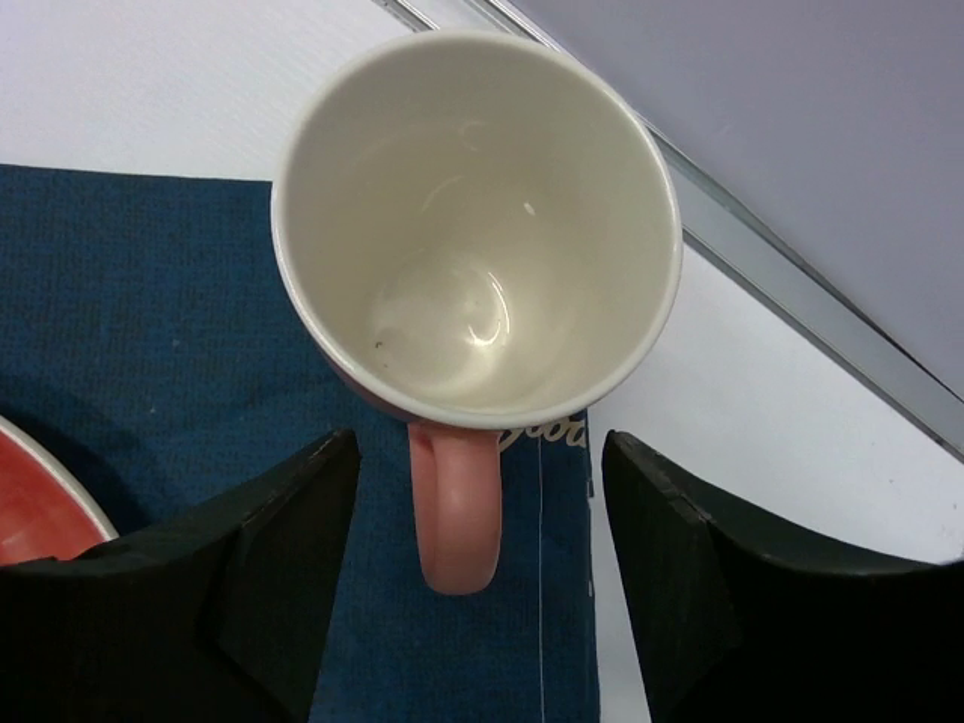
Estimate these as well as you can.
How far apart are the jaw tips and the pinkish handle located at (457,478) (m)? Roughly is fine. The pinkish handle located at (457,478) is 0.03 m away.
